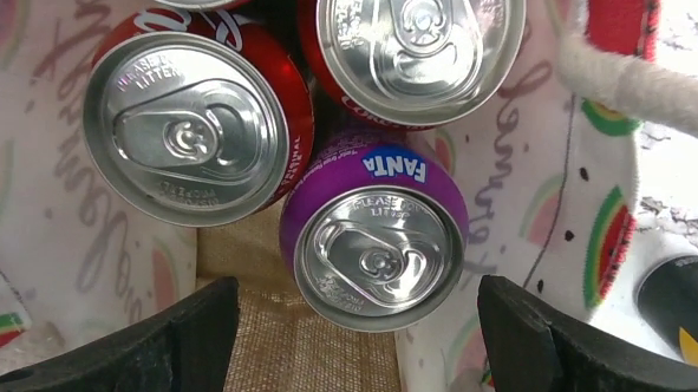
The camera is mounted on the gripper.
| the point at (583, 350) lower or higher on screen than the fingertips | lower |
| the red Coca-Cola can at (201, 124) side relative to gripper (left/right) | left |
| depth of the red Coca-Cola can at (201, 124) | 0.121m |
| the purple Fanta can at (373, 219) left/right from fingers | right 0.005m |
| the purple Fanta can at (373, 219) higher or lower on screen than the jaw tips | higher |
